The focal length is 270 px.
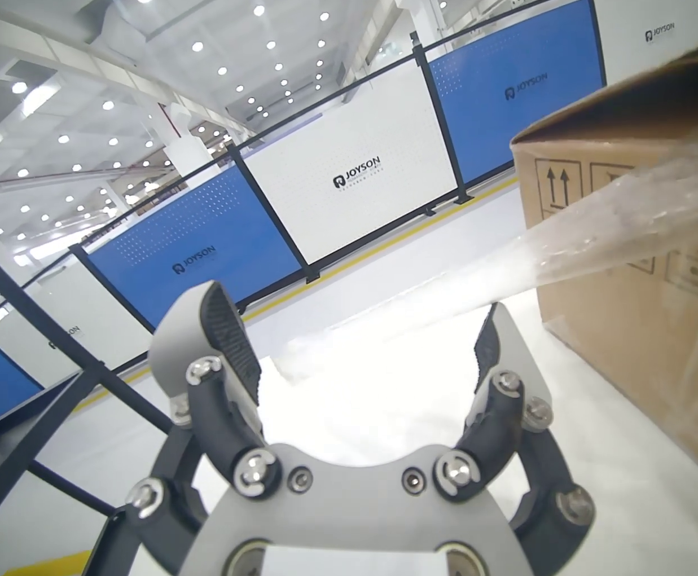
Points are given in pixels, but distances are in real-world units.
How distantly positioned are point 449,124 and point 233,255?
199.4cm

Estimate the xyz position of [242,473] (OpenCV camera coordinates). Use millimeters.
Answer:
(-23, 41, 58)

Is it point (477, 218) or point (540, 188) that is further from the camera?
point (477, 218)

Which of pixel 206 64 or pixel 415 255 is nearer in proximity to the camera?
pixel 415 255

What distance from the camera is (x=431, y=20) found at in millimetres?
4122

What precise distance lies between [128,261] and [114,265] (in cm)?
11.7

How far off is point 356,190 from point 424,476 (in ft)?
7.411

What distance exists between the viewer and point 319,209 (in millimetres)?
2177

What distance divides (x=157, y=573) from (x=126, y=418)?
88.50 inches

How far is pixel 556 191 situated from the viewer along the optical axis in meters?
0.144

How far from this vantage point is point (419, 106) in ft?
6.396

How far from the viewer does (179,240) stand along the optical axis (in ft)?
6.882

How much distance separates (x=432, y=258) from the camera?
5.768ft

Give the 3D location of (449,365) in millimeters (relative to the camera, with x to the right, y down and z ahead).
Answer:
(95, 74, 250)

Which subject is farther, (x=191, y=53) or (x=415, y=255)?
(x=191, y=53)

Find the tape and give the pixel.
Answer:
(582, 241)

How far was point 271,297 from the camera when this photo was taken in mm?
2457

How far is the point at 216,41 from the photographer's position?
3.870 metres
